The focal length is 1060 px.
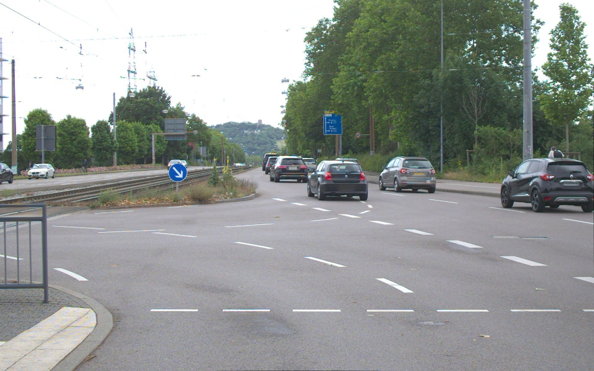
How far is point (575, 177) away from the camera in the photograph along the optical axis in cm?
2971

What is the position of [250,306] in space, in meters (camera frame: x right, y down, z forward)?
(-0.47, 1.32, 11.35)

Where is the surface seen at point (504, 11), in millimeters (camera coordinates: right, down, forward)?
(13029, -10525, 65985)

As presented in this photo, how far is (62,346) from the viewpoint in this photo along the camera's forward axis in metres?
8.74

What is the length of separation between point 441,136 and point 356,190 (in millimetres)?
33636

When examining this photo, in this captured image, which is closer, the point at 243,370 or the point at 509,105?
the point at 243,370

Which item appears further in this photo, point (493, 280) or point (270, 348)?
point (493, 280)

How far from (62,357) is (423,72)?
60.2 meters

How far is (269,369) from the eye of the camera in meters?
8.00

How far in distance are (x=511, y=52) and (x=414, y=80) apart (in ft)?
21.8

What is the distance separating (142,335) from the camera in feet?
31.0

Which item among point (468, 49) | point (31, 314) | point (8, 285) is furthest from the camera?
point (468, 49)

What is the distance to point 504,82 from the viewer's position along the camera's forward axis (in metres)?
63.1

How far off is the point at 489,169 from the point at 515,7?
17345mm

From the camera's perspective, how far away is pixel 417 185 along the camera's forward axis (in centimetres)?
4501

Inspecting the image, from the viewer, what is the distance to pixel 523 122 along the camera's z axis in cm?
6274

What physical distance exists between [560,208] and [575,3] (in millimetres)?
20746

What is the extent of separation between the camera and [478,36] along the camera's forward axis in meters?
68.1

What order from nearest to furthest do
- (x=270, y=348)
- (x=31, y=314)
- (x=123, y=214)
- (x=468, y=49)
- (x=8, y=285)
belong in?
(x=270, y=348) < (x=31, y=314) < (x=8, y=285) < (x=123, y=214) < (x=468, y=49)

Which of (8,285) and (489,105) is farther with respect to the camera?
(489,105)

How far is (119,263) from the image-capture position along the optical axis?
1556 cm

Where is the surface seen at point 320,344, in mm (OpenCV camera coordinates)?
(218, 1392, 9132)

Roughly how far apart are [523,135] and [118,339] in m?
50.6
